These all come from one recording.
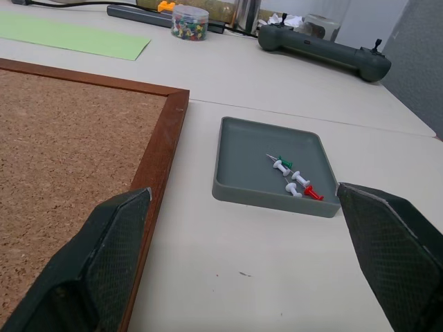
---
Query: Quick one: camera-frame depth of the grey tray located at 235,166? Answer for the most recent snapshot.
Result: It's 0.208 meters away.
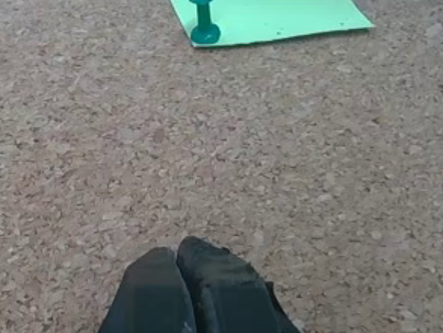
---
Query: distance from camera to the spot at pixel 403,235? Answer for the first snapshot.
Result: 0.065 meters or so.
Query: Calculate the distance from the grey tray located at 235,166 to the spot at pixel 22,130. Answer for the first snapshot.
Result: I'd say 0.156 meters.
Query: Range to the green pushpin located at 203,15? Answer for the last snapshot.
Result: Roughly 0.165 meters.
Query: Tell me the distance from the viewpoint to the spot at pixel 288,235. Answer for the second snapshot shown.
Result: About 0.119 meters.
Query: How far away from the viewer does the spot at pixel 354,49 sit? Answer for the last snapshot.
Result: The camera is 0.166 meters from the spot at pixel 354,49.
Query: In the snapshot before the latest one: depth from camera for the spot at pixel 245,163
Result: About 0.213 meters.
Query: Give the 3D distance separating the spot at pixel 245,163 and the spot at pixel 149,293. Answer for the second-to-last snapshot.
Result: That's roughly 0.120 meters.
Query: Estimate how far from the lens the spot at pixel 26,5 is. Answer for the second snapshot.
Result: 0.168 meters from the camera.
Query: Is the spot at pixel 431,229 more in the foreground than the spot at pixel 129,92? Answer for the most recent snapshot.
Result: yes
